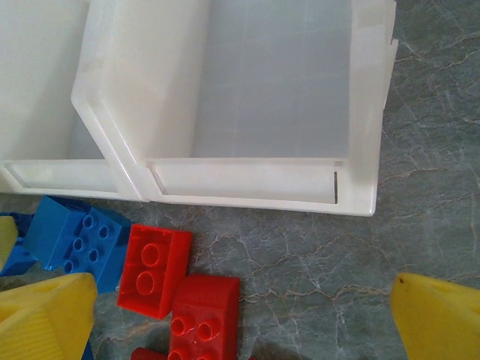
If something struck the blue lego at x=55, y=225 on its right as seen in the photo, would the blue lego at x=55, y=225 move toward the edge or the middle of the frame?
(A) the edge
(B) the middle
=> A
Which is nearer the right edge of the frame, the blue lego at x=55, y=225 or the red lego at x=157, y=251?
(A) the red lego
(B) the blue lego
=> A
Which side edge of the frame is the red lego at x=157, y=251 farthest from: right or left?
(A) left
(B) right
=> B
